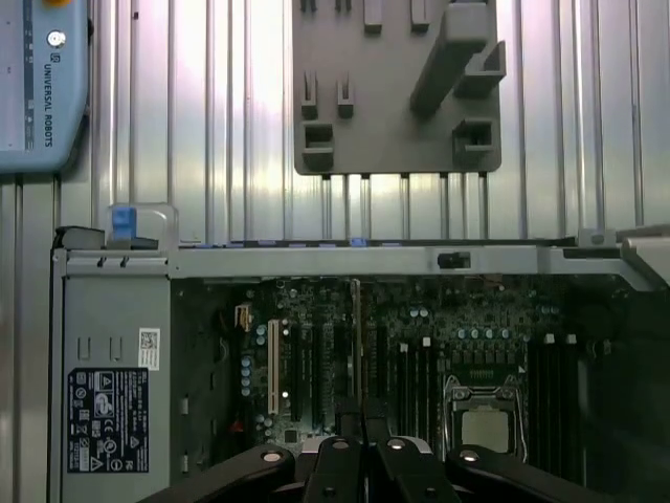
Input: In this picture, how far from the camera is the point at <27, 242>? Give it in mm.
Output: The camera is 420 millimetres from the point at <27, 242>.
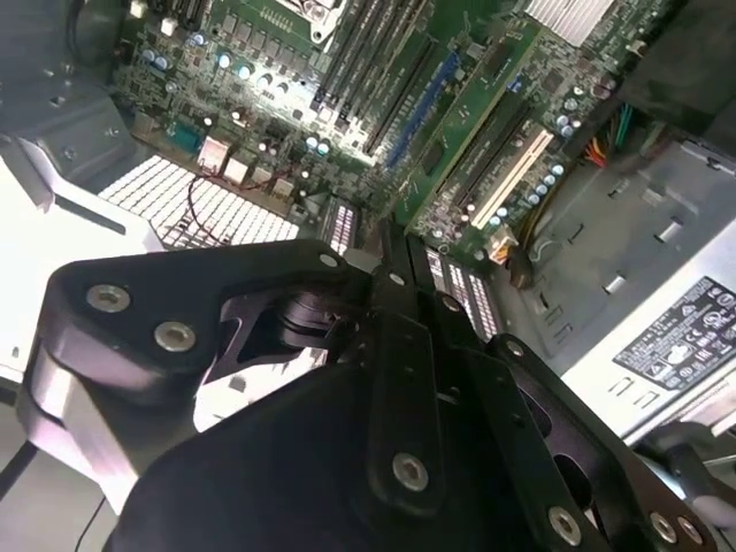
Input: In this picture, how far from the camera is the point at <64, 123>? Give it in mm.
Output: The camera is 242 millimetres from the point at <64, 123>.
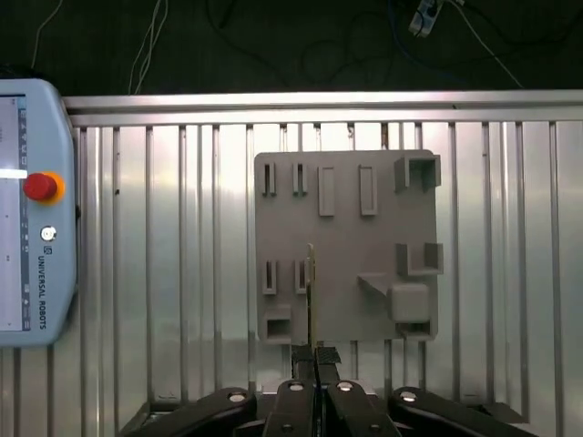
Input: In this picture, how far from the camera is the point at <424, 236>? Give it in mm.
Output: The camera is 413 millimetres from the point at <424, 236>.
